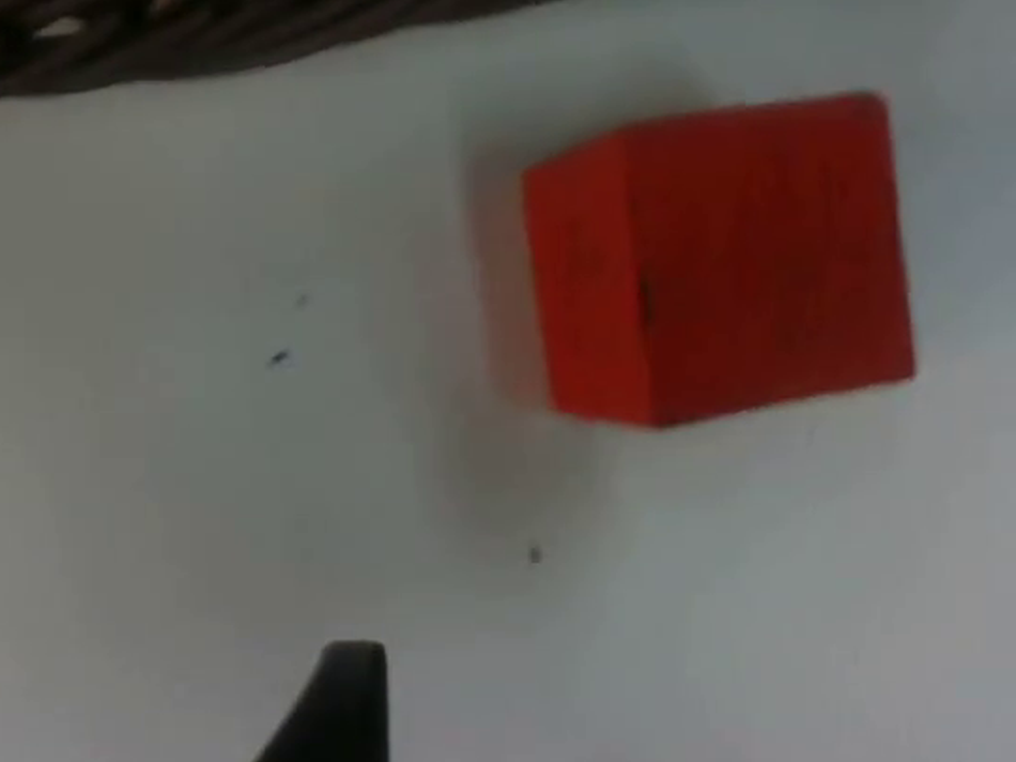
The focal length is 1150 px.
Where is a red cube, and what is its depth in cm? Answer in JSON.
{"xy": [718, 252], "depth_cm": 19.1}
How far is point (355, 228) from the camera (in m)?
0.226
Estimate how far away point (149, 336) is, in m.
0.218
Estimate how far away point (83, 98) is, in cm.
21.4
